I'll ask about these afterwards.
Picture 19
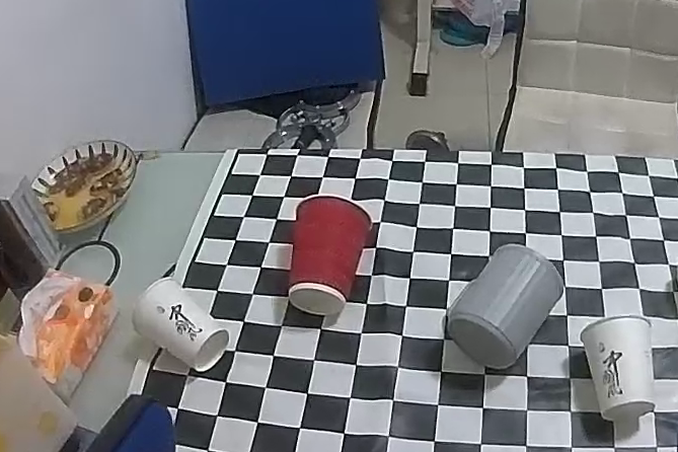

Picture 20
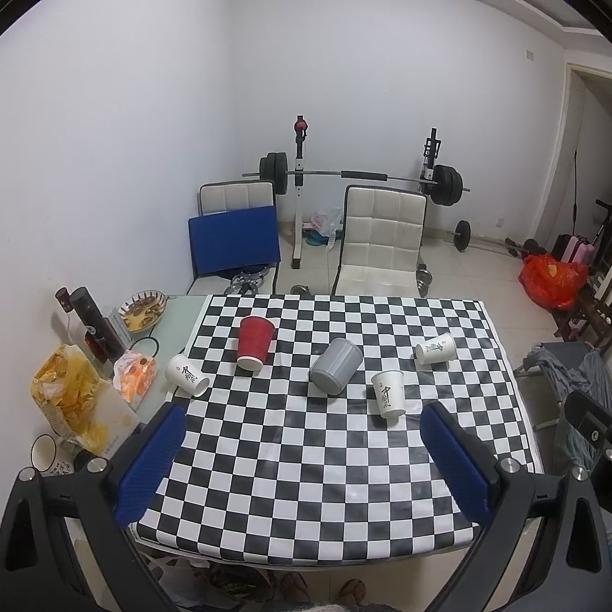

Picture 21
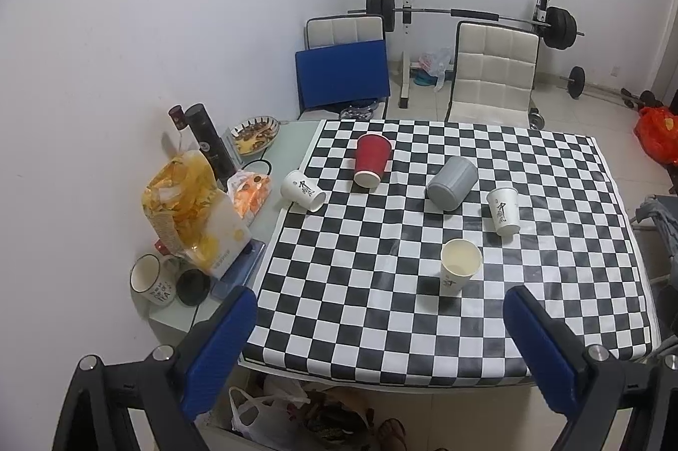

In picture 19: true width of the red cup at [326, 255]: 3 inches
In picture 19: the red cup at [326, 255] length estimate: 5 inches
